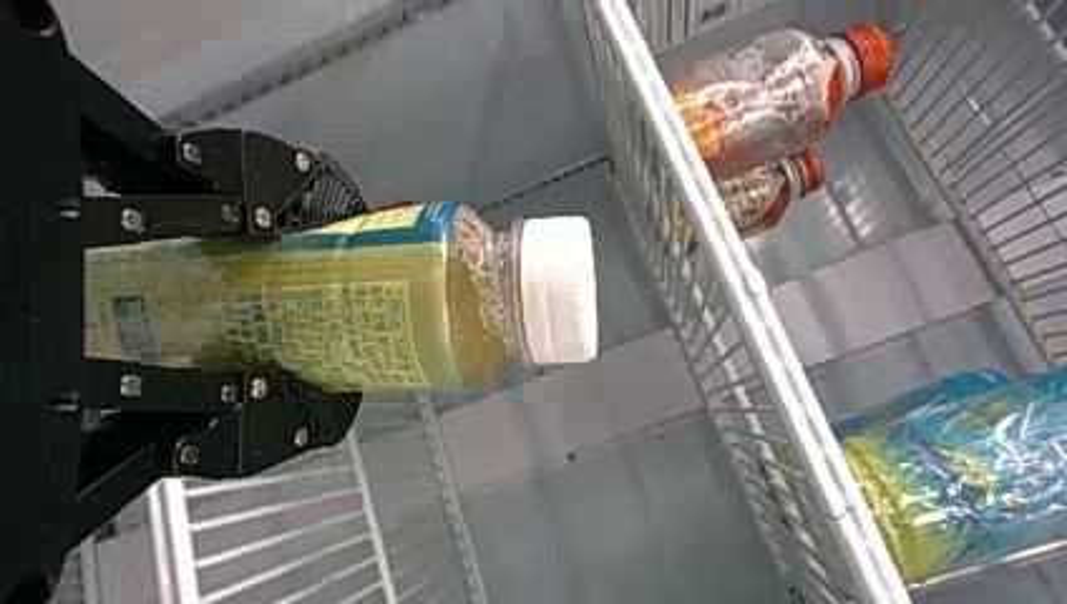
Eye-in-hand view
From one end to the other, the white cap seen at 557,283 is roughly 3.9 centimeters.
